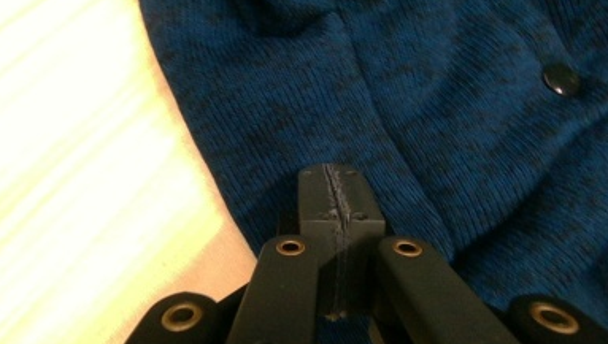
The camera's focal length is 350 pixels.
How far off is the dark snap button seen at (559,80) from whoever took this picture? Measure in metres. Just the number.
0.12
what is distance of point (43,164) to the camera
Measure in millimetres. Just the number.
113
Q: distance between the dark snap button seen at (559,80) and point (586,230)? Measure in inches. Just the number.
2
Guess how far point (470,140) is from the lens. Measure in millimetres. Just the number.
106
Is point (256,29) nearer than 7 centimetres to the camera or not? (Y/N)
N
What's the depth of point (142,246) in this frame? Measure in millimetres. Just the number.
109
